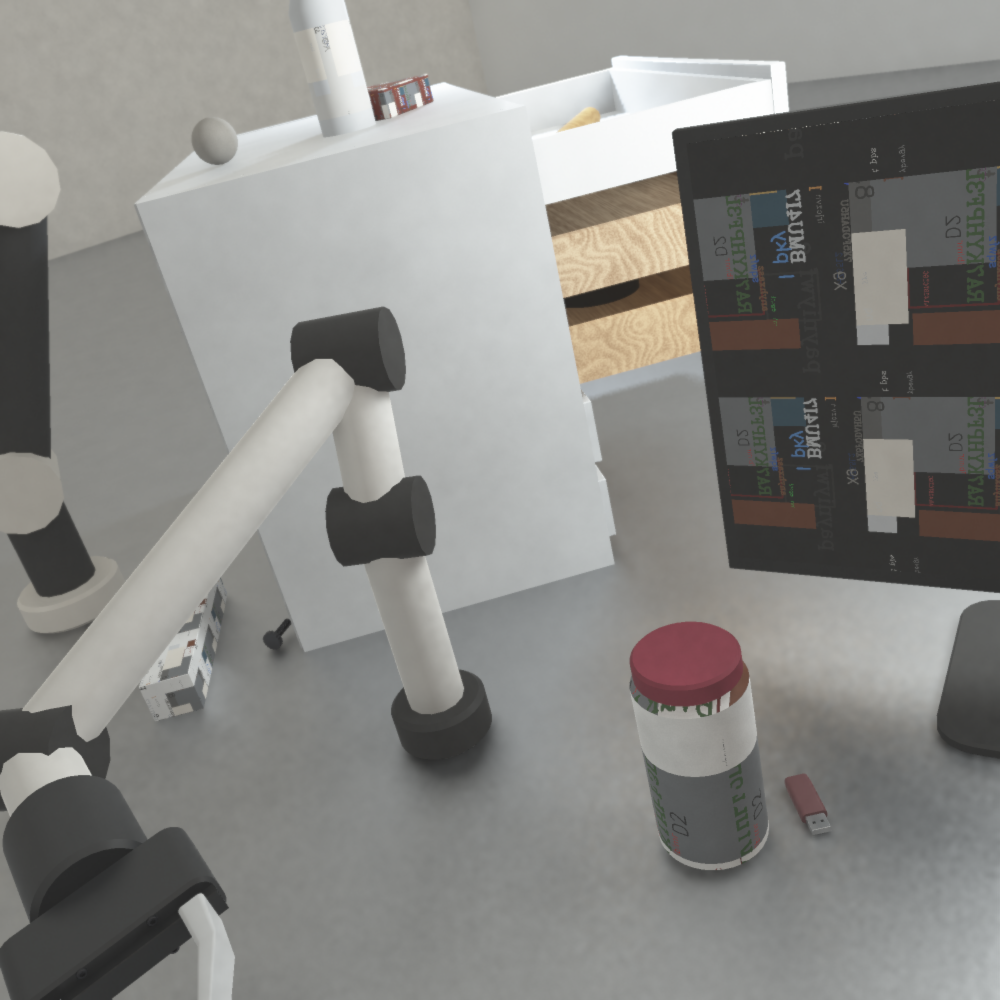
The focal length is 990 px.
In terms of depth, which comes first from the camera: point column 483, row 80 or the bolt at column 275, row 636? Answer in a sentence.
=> Of the two, point column 483, row 80 and the bolt at column 275, row 636, the one nearest the camera is the bolt at column 275, row 636.
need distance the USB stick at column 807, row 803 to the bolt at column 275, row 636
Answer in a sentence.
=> The Euclidean distance from the USB stick at column 807, row 803 to the bolt at column 275, row 636 measures 52.0 centimeters.
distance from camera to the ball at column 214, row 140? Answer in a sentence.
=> From the lens, the ball at column 214, row 140 is about 87.4 centimeters away.
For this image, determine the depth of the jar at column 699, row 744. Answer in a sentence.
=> Relative to the camera, the jar at column 699, row 744 sits at a depth of 56.1 centimeters.
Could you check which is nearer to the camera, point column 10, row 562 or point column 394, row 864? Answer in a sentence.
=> Of point column 10, row 562 and point column 394, row 864, the one in front from the camera's view is point column 394, row 864.
